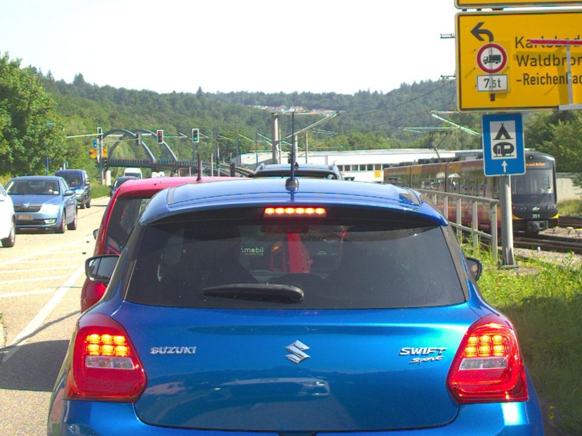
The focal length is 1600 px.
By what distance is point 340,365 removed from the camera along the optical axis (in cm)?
528

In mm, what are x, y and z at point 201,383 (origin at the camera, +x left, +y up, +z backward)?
(293, -541, -5253)

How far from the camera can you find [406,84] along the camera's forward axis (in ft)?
63.3

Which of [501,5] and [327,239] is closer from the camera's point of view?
[327,239]

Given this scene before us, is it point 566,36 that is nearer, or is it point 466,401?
point 466,401

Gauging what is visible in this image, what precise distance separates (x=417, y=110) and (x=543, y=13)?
1.89m

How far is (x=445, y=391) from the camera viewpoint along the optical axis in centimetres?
529

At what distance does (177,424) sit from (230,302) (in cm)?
44

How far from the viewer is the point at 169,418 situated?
208 inches

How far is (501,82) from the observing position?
1926cm

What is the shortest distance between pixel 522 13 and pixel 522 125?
133cm

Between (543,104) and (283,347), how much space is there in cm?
1442

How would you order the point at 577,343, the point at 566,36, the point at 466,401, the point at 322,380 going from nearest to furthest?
1. the point at 322,380
2. the point at 466,401
3. the point at 577,343
4. the point at 566,36

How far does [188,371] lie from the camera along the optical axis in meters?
5.28

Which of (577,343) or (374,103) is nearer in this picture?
(577,343)

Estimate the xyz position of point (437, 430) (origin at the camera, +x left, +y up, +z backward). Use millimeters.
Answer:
(-479, -695, -5290)

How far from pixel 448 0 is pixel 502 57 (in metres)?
0.94

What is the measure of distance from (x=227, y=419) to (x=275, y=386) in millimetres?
199

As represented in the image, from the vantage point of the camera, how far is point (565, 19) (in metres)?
19.2

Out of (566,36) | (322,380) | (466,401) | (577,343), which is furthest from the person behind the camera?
(566,36)

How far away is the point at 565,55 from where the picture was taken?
63.1 feet

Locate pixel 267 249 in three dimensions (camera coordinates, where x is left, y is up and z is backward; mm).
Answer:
(80, -107, -5461)

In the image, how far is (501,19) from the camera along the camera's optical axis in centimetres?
1927
